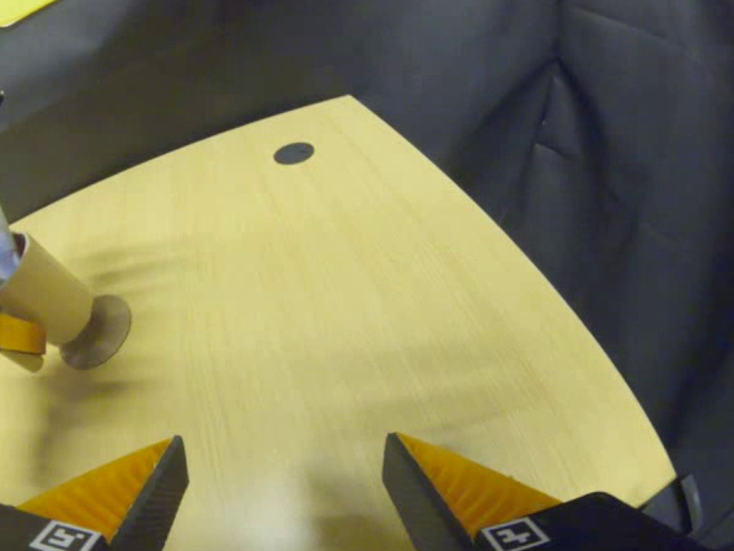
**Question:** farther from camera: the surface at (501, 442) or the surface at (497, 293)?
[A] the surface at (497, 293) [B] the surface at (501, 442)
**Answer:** A

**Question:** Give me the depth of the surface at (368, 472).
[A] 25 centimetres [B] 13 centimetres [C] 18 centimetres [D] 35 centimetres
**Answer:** A

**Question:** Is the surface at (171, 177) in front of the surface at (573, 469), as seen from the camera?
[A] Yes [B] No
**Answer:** B

